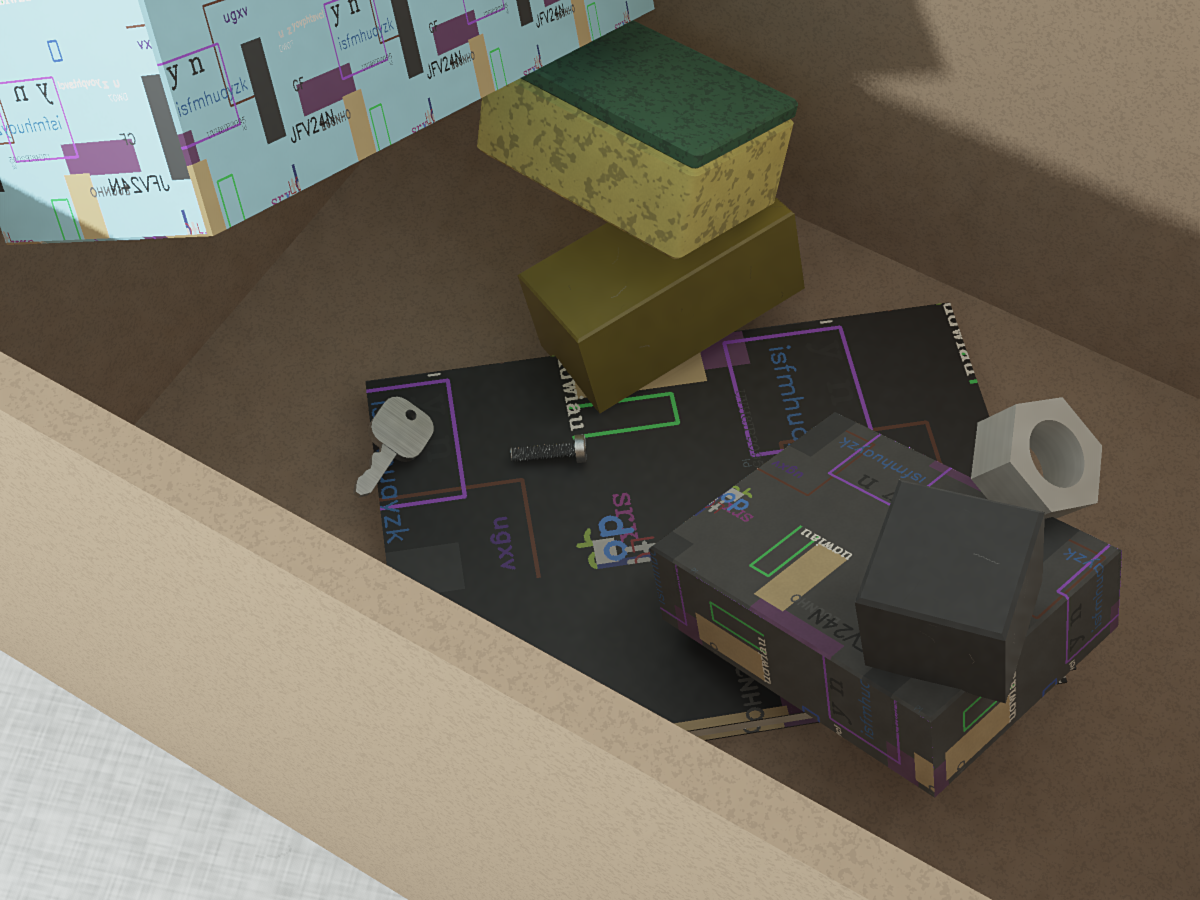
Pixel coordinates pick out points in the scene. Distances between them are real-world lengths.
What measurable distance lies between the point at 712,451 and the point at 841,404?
4.9cm

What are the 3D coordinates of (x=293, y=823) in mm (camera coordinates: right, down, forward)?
(-92, 112, 479)

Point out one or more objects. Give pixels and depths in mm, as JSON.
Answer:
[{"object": "key", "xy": [394, 439], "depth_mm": 530}]

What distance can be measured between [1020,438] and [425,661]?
224 mm

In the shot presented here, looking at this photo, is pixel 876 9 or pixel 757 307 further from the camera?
pixel 757 307

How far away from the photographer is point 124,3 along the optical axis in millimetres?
321

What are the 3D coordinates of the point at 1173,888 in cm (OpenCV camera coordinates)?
(17.2, 13.2, 47.9)

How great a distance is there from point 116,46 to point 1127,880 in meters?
0.37

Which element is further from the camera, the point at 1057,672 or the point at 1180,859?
the point at 1180,859

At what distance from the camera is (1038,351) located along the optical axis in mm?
577

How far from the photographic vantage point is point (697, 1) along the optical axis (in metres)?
0.55

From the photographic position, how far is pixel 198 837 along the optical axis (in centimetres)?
48.5

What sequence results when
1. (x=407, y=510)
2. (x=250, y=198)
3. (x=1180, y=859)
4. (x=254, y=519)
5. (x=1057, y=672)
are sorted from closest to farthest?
(x=254, y=519)
(x=250, y=198)
(x=1057, y=672)
(x=1180, y=859)
(x=407, y=510)

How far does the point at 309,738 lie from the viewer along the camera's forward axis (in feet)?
1.25

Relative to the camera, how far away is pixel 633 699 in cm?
49.4

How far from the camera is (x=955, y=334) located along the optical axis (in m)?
0.56

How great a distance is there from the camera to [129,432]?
30.2 centimetres

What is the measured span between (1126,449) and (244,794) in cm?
31.8
